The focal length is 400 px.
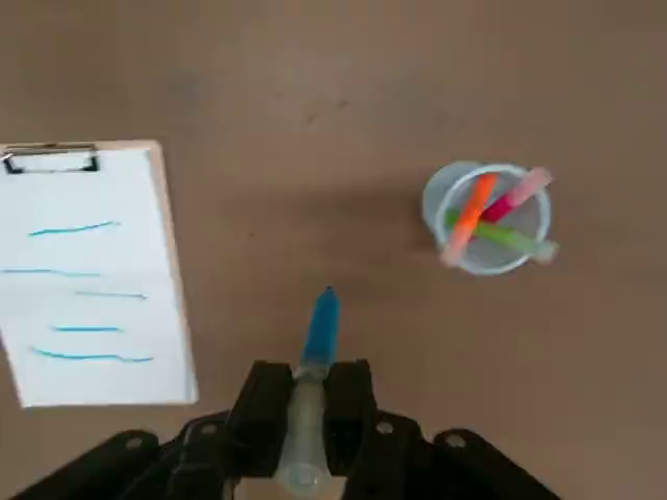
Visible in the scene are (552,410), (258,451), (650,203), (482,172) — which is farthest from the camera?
(552,410)

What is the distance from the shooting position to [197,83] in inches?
15.14

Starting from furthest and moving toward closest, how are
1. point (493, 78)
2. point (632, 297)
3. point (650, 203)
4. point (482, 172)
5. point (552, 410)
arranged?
point (552, 410) > point (632, 297) > point (650, 203) > point (493, 78) > point (482, 172)

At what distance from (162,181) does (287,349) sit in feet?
0.744

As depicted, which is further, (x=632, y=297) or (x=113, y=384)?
(x=113, y=384)

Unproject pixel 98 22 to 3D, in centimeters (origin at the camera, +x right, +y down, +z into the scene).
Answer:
(-22.1, -21.6, 37.1)

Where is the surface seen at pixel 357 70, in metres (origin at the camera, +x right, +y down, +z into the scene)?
(0.020, -0.173, 0.378)

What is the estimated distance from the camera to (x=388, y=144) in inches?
15.61

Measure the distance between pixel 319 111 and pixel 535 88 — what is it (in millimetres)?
206

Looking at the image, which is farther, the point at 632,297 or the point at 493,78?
the point at 632,297

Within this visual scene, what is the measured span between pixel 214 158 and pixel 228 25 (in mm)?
123

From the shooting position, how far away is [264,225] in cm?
42.3

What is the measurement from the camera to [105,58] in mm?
380

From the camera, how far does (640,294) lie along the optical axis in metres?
0.436

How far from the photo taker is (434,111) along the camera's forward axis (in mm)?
386

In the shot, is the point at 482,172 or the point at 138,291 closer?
the point at 482,172

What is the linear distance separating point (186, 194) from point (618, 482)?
0.632m

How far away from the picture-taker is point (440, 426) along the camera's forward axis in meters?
0.492

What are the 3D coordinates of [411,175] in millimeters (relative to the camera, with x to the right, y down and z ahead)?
(75, -79, 404)

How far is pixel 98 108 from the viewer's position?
39.3 cm

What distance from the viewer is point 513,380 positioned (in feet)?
1.544

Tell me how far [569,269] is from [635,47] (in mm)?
216

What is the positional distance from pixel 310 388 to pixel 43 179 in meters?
0.421
